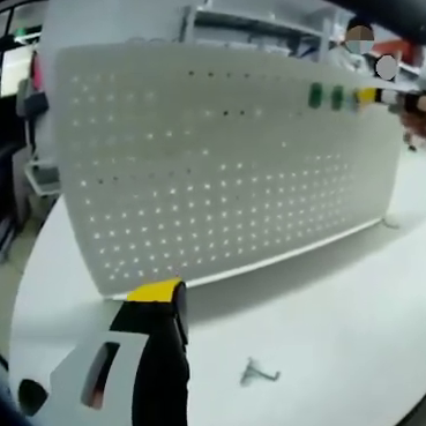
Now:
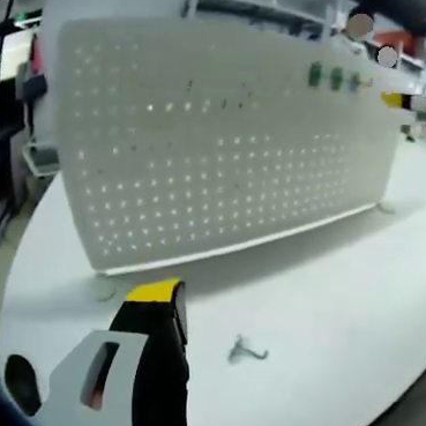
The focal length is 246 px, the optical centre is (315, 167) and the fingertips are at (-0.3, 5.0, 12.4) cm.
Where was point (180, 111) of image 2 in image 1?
[181, 137]
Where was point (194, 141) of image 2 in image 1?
[197, 166]
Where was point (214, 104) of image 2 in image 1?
[214, 129]
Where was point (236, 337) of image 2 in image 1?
[247, 360]
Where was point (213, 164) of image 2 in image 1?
[216, 190]
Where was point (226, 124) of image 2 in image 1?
[228, 148]
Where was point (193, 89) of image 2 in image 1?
[193, 114]
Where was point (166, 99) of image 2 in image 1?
[166, 126]
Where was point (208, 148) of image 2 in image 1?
[211, 174]
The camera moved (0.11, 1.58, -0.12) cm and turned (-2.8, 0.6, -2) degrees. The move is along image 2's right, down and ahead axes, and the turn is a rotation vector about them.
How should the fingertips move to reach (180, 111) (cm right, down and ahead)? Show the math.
Match in image 1: (181, 137)
Lens distortion: too large to triangulate
Estimated depth: about 28.1 cm
Right of the camera: about -17.6 cm
Down from the camera: about -7.3 cm
From the fingertips = (right, down, depth) - fingertips = (-17.6, -7.3, 28.1) - (-0.3, 5.0, 12.4) = (-17.3, -12.3, 15.7) cm
Would the fingertips close on that exact spot? no
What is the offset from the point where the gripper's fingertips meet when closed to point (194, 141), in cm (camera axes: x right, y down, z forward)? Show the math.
Match in image 1: (197, 166)
Lens distortion: too large to triangulate
Estimated depth: about 30.8 cm
Right of the camera: about -16.6 cm
Down from the camera: about -3.5 cm
From the fingertips = (right, down, depth) - fingertips = (-16.6, -3.5, 30.8) - (-0.3, 5.0, 12.4) = (-16.3, -8.5, 18.4) cm
Would the fingertips close on that exact spot? no
